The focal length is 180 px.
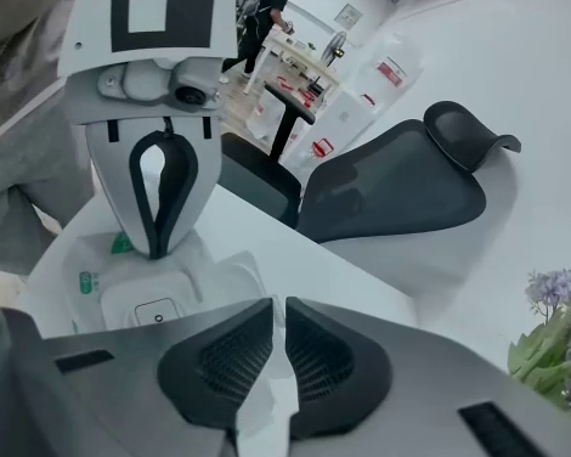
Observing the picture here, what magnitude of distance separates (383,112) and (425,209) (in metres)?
0.969

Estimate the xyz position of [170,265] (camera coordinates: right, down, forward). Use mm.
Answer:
(-90, 30, 130)

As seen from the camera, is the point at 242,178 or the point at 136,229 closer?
the point at 136,229

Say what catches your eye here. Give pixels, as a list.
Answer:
- person (269, 10)

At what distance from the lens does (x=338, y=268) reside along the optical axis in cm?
28.7

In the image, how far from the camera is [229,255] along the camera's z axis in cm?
19.7

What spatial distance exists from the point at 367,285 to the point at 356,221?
20.5 cm

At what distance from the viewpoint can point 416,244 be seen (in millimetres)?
456

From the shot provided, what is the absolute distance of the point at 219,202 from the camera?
8.67 inches

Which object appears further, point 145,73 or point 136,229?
point 136,229

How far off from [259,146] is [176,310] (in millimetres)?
1683

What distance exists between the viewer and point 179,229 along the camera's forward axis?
0.127m

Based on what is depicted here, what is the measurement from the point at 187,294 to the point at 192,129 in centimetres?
12.2

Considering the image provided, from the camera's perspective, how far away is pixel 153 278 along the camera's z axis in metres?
0.119

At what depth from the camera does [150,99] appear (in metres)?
0.073

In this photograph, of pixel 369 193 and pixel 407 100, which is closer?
pixel 369 193

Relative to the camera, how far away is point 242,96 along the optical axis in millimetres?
1841

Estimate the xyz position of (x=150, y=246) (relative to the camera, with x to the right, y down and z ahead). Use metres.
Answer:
(-0.098, 0.014, 0.115)
